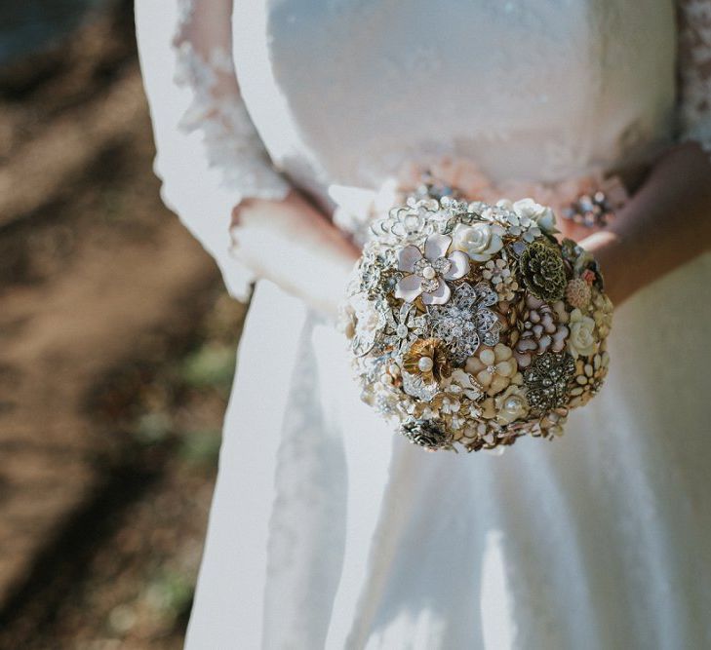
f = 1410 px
Width across the brooch bouquet, please. Measure in cm.
Answer: 20.0 cm wide.
Range to the brooch bouquet? Measure in cm.
Answer: I'd estimate 102.4 cm.
